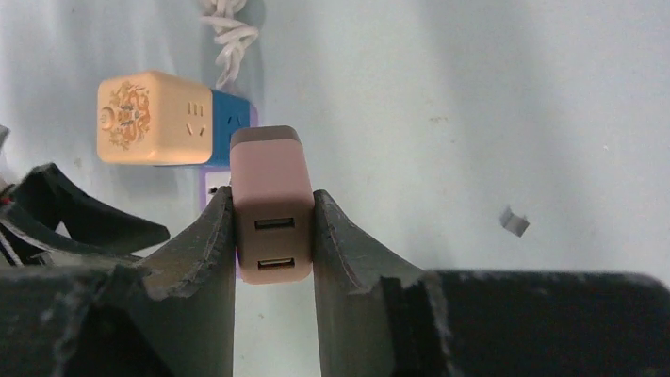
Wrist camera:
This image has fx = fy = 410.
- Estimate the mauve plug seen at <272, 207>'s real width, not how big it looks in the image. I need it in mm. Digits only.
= 25
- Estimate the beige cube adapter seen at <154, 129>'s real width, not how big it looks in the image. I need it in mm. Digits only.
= 57
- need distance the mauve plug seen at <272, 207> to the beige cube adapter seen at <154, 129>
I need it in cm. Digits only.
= 15
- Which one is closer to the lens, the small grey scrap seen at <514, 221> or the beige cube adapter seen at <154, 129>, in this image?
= beige cube adapter
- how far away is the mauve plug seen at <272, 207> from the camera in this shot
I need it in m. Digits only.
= 0.12
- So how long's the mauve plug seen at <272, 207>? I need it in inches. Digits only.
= 2
